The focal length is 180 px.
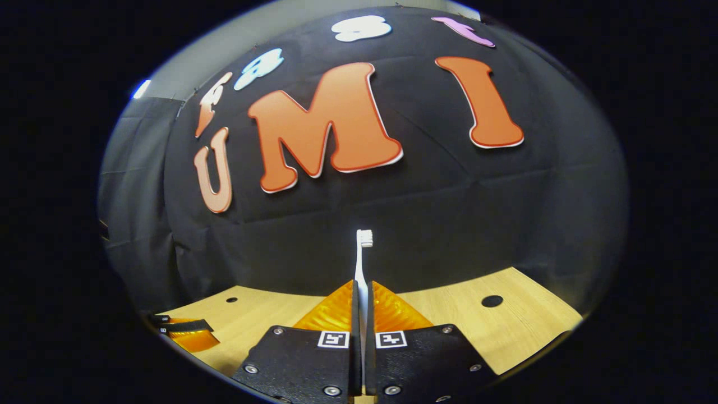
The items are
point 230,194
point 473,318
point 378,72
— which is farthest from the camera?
point 230,194

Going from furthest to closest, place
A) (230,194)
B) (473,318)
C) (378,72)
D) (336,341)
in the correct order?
(230,194)
(378,72)
(473,318)
(336,341)

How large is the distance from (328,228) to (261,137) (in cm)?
29.4

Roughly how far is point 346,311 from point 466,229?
31.9 cm

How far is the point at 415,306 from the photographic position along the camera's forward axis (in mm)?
328

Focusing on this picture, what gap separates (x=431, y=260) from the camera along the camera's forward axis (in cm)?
34.2

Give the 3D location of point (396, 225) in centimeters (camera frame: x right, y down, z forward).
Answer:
(7.2, 4.2, 34.4)

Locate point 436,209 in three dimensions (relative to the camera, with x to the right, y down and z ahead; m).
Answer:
(0.146, 0.005, 0.321)

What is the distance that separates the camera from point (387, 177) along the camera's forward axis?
1.076ft

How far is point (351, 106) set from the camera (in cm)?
30.7

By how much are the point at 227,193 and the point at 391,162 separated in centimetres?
45.3

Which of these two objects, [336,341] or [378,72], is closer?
[336,341]

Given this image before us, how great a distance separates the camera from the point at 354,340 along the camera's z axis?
0.061 metres

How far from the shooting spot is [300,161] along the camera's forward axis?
1.150 feet

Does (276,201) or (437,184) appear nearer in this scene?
(437,184)

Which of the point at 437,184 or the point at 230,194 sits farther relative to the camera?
the point at 230,194

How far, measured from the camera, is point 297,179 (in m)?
0.362

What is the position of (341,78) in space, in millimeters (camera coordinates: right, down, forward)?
(-41, -315, 292)

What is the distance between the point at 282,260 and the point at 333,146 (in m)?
0.340

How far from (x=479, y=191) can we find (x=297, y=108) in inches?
16.96

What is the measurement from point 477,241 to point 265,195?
492mm

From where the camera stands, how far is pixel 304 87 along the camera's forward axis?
309mm

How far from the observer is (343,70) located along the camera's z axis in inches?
11.29
